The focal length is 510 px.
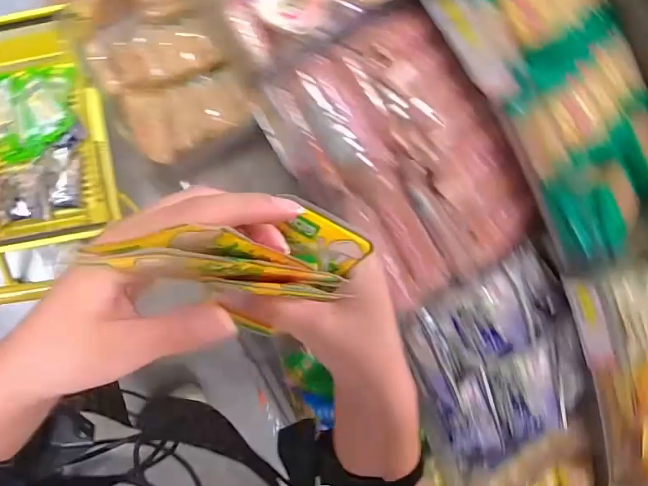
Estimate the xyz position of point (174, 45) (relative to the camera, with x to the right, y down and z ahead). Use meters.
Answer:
(-0.219, -0.307, 0.713)

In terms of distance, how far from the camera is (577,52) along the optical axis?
0.458 meters

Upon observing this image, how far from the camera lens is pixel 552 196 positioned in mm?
468

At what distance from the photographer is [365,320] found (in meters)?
0.254

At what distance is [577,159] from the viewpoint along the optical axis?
19.37 inches

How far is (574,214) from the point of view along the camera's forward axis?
1.512 feet

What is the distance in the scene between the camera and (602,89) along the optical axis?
462mm

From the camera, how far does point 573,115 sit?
1.524 ft

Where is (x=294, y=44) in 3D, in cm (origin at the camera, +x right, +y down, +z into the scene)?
(-2.3, -21.0, 51.3)

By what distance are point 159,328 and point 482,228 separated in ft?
1.448

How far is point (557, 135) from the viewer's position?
19.94 inches

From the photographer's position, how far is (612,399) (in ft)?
1.532

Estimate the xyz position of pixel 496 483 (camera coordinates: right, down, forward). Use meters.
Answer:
(0.293, 0.361, 0.692)
